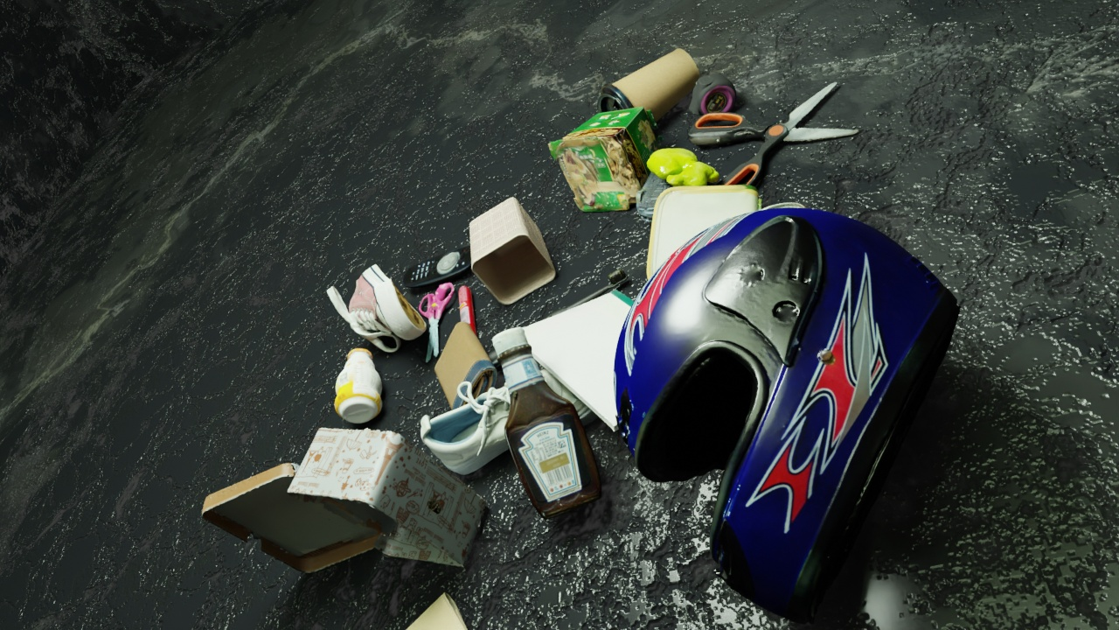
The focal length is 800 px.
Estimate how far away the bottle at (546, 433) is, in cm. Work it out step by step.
Edge pixels: (508, 329), (572, 508)
True size across the view ≈ 19.7 cm
Size in the image = √((572 − 508)² + (508 − 329)²) = 190 px
Depth = focal length × true size / size in the image = 800 × 19.7 / 190 = 82.9 cm
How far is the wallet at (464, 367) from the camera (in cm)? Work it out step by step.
Edge pixels: (455, 323), (489, 387)
True size across the view ≈ 9.1 cm
Size in the image = √((489 − 455)² + (387 − 323)²) = 72 px
Depth = focal length × true size / size in the image = 800 × 9.1 / 72 = 101.1 cm
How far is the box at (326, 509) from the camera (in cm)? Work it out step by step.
Edge pixels: (201, 511), (485, 502)
True size across the view ≈ 31.4 cm
Size in the image = √((485 − 201)² + (511 − 502)²) = 284 px
Depth = focal length × true size / size in the image = 800 × 31.4 / 284 = 88.5 cm
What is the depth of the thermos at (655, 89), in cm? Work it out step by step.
Edge pixels: (600, 111), (695, 62)
True size across the view ≈ 15.4 cm
Size in the image = √((695 − 600)² + (111 − 62)²) = 107 px
Depth = focal length × true size / size in the image = 800 × 15.4 / 107 = 115.1 cm
